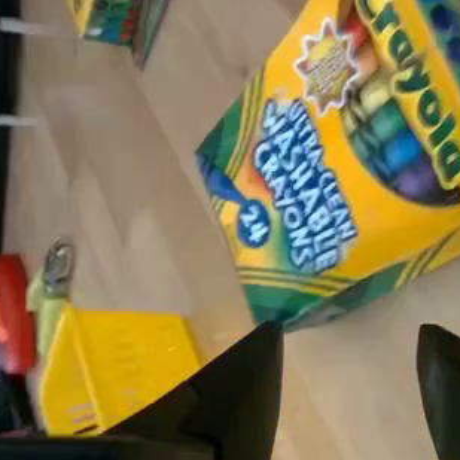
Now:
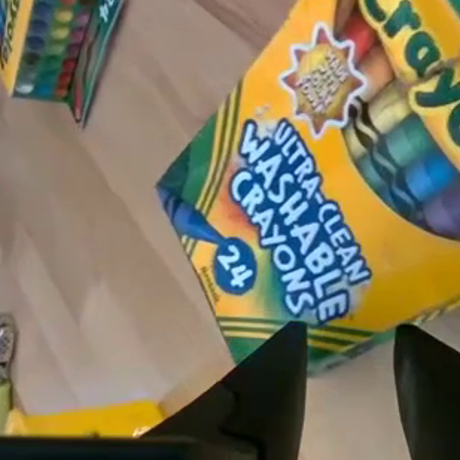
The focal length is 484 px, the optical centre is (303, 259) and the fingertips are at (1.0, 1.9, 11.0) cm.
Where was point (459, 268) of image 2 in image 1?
[421, 227]
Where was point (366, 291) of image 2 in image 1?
[353, 246]
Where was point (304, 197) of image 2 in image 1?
[309, 166]
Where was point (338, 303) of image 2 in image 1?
[331, 256]
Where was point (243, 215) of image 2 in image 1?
[262, 180]
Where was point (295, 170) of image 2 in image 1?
[303, 143]
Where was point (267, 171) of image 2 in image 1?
[282, 144]
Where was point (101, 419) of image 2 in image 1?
[138, 323]
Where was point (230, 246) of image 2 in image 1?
[250, 206]
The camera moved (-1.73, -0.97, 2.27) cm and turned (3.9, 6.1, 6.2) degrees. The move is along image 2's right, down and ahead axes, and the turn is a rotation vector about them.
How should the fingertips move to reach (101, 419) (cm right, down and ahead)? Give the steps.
Match in image 1: (138, 323)
Lens distortion: small
With the camera's turn undone = (138, 323) rotated by (-3.9, -6.1, -6.2) degrees = (86, 382)
Parallax in y = 382 - 419 = -37 px
Pixels from centre = 382 - 259 = 123 px
Depth = (focal length · move down - pixels from centre · move ahead) / parallax = (484 · (-0.97) - 123 · 2.27) / (-37) = (-469.48 - 279.21) / (-37) = -748.69 / (-37) = 20.2 cm
Right of the camera = (x - centre x) · depth / focal length = (101 - 303) · 20.2 / 484 = -8.4 cm
Down from the camera = (y - centre y) · depth / focal length = (419 - 259) · 20.2 / 484 = 6.7 cm
From the fingertips = (right, down, depth) - fingertips = (-8.4, 6.7, 20.2) - (1.0, 1.9, 11.0) = (-9.4, 4.8, 9.2) cm
Between the fingers? no
